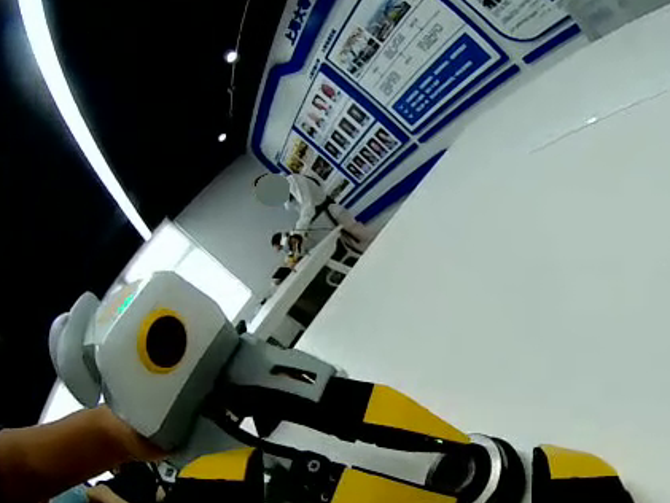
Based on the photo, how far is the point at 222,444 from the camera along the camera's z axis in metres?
0.132

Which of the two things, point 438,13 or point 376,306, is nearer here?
point 376,306

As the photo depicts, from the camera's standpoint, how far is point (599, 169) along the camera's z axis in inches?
8.14

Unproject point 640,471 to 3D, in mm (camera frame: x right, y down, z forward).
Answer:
(97, 71, 56)

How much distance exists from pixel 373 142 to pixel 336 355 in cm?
287.1

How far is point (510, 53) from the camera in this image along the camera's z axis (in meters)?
1.638

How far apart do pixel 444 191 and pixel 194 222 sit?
408.3cm

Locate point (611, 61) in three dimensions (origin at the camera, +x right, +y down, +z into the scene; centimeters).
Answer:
(43.7, -35.3, 35.6)

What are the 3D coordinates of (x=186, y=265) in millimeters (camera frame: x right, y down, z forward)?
(-1866, 119, 3932)

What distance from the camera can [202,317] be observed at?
151mm

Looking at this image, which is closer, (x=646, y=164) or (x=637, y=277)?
(x=637, y=277)

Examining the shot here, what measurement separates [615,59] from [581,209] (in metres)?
0.442

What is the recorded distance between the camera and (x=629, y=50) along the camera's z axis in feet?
1.064

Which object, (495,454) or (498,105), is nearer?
(495,454)

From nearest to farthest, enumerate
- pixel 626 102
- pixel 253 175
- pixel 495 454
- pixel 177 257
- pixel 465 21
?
pixel 495 454
pixel 626 102
pixel 465 21
pixel 177 257
pixel 253 175

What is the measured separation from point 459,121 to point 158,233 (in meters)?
3.655

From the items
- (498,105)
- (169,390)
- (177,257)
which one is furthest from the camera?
(177,257)

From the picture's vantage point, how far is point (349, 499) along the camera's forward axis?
0.101 meters

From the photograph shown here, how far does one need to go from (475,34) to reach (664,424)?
2303mm

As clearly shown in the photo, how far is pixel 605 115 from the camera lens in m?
0.257

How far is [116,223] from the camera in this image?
333.0 centimetres

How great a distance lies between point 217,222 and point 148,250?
982 mm

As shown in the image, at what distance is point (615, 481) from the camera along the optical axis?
46mm
